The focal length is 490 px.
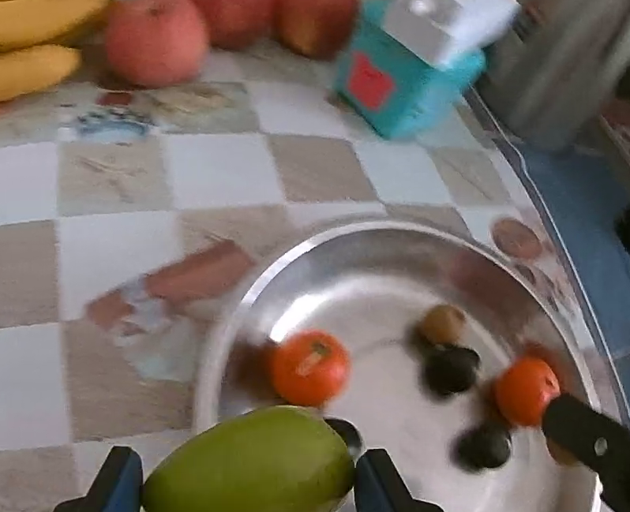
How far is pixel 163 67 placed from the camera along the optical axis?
0.301m

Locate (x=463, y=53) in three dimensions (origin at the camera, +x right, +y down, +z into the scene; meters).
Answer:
(0.105, -0.141, 0.304)

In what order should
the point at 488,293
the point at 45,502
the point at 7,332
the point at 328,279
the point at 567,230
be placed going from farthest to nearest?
the point at 567,230 > the point at 488,293 > the point at 328,279 > the point at 7,332 > the point at 45,502

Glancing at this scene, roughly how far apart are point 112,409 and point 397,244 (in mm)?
178

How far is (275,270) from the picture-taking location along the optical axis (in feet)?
0.765

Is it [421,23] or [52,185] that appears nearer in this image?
[52,185]

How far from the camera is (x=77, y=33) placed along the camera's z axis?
0.295m

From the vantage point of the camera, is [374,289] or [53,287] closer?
[53,287]

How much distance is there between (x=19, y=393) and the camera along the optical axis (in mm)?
190

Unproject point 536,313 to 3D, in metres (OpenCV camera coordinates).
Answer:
(0.141, 0.031, 0.284)

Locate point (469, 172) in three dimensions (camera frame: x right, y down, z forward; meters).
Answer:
(0.127, -0.070, 0.382)

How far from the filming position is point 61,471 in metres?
0.178

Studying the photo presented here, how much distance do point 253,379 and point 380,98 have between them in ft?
0.755

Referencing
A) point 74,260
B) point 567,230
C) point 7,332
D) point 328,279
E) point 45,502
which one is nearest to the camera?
point 45,502

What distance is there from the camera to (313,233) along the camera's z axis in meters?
0.250

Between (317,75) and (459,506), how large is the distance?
0.335 metres

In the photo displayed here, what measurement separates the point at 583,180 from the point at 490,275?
0.873 feet

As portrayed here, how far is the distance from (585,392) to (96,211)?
1.014ft

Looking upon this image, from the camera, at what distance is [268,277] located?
0.756 ft

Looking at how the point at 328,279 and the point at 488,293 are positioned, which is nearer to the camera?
the point at 328,279

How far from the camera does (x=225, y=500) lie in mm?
97

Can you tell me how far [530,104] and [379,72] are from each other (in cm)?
20.5

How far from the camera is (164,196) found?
0.895 feet
